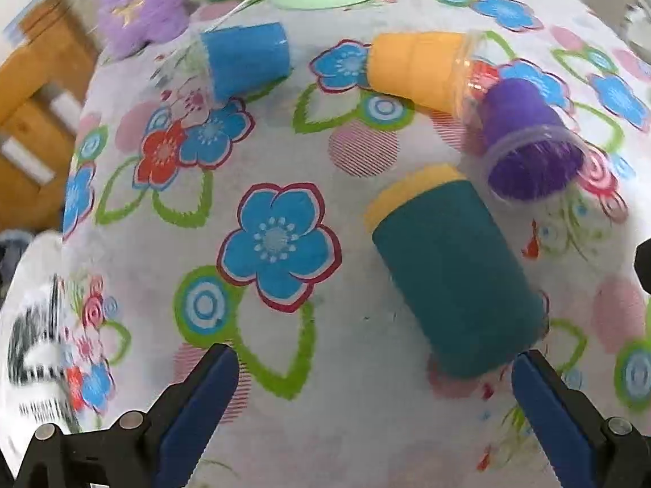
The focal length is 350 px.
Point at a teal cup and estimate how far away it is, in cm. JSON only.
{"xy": [450, 274], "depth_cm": 16.9}
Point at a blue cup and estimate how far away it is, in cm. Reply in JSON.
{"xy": [245, 58], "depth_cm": 24.5}
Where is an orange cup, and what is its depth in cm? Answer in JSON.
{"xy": [421, 70], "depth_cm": 22.5}
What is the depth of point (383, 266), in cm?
22.6
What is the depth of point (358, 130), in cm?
26.5
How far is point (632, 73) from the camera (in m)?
0.304
